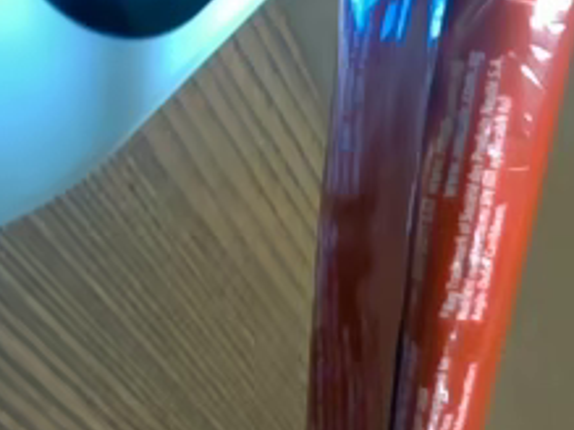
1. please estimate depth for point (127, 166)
Roughly 0.193 m.
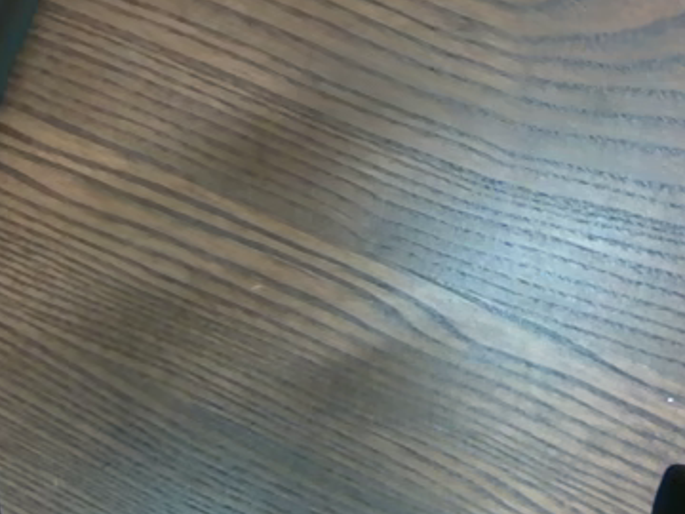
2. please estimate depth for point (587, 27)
Roughly 0.216 m.
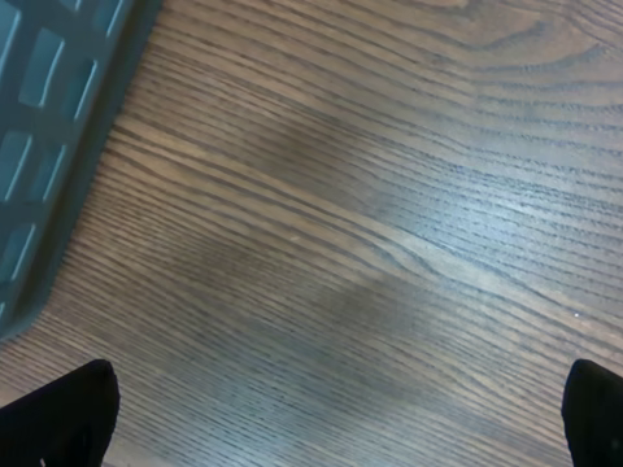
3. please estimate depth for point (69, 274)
Roughly 0.233 m.
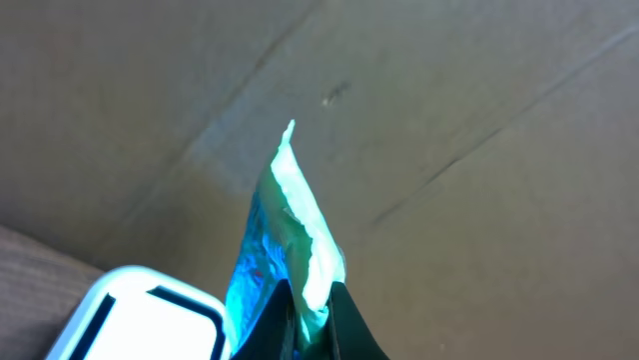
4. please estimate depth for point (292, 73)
Roughly 0.194 m.
